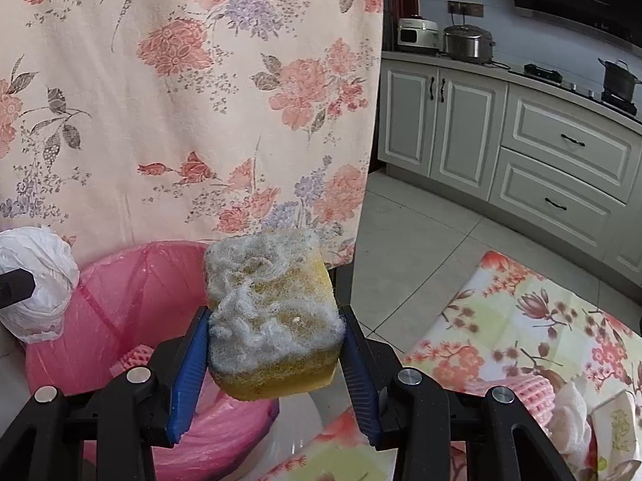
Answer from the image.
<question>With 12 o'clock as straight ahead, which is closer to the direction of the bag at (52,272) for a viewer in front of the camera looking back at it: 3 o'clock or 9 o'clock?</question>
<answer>3 o'clock</answer>
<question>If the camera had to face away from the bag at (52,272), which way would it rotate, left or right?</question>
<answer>right</answer>
